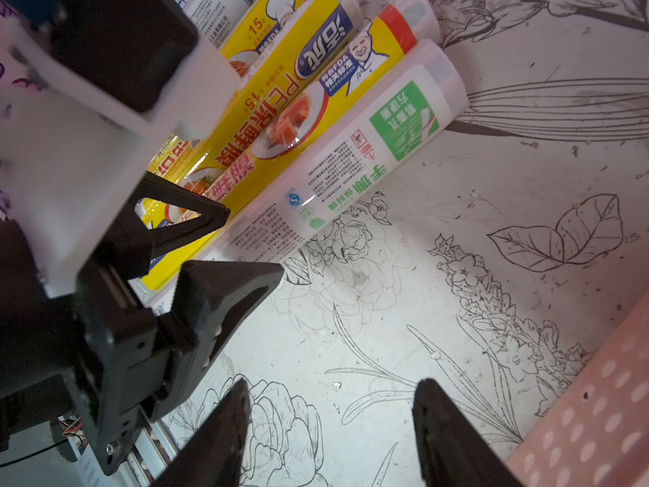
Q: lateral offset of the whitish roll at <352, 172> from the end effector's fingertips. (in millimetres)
Right: 10 mm
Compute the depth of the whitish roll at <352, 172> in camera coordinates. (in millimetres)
Approx. 176 mm
